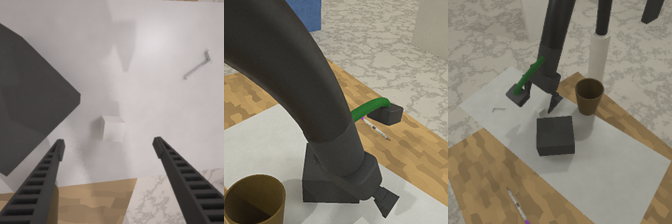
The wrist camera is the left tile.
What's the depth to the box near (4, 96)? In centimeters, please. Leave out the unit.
10.3
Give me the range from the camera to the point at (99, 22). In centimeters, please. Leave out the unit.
16.0
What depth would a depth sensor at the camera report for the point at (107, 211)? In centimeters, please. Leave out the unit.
24.6
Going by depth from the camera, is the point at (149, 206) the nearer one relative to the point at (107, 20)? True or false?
false
